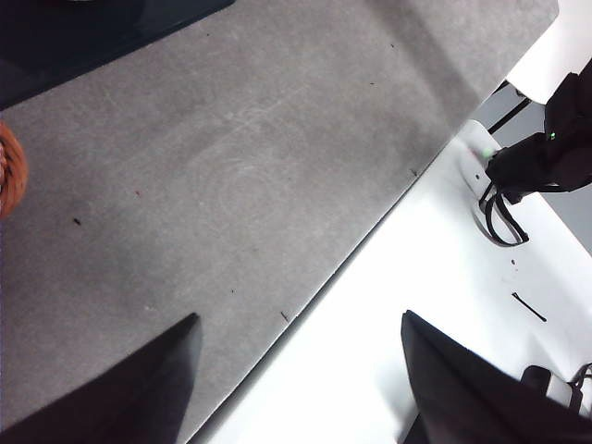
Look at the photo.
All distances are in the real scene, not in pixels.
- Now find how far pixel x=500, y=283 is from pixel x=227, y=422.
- Around 32.7 cm.
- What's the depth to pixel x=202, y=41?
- Around 36.3 cm.
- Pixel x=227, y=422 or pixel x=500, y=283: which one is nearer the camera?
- Pixel x=227, y=422.
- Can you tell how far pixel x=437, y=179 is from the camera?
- Around 46.2 cm.
